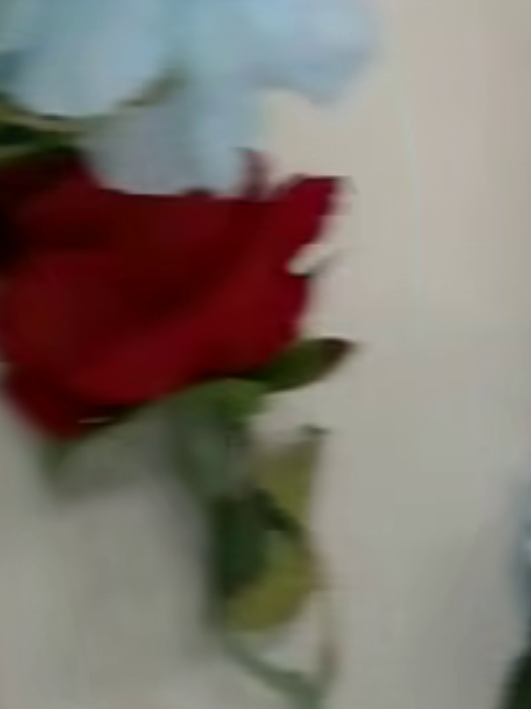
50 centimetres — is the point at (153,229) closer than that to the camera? yes
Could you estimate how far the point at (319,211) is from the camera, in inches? Estimated at 9.1 inches.
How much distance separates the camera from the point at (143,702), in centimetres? I'd say 25.5 centimetres.
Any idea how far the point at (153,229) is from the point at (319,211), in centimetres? I get 3.9 centimetres.
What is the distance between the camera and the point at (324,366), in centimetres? Depth: 23.2 centimetres.
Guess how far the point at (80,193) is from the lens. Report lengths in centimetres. Looks like 21.2 centimetres.
